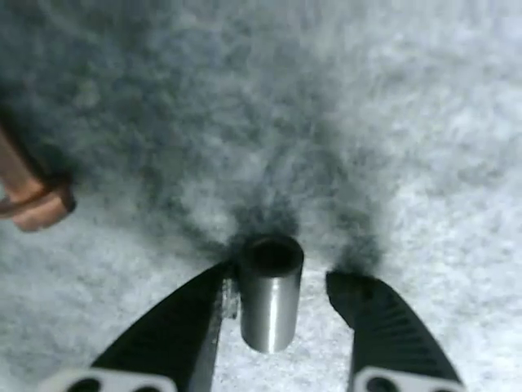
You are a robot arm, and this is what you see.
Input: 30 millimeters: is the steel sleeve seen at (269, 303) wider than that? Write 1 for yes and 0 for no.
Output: 0
